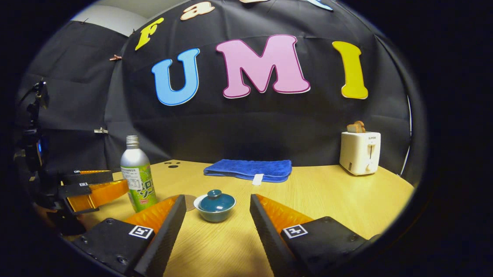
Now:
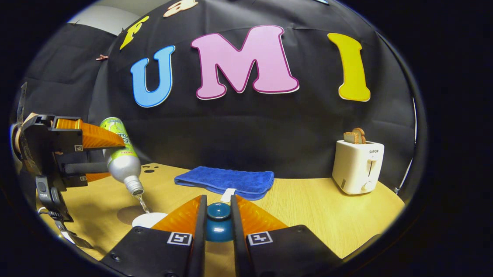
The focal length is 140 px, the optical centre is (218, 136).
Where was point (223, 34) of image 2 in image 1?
[244, 40]
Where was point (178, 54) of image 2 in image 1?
[202, 56]
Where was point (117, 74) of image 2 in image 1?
[135, 74]
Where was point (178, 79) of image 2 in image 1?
[203, 79]
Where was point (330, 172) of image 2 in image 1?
[337, 159]
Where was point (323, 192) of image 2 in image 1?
[334, 174]
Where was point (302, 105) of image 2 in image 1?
[312, 102]
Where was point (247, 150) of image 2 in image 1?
[268, 142]
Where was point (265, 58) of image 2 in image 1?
[283, 63]
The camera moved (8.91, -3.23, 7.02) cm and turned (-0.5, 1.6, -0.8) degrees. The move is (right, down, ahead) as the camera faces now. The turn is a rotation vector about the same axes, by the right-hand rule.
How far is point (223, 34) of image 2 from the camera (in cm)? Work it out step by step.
Match in image 1: (244, 40)
Lens distortion: too large to triangulate
Estimated depth ~ 39.6 cm
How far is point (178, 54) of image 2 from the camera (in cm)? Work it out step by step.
Match in image 1: (202, 56)
Lens distortion: too large to triangulate
Estimated depth ~ 48.8 cm
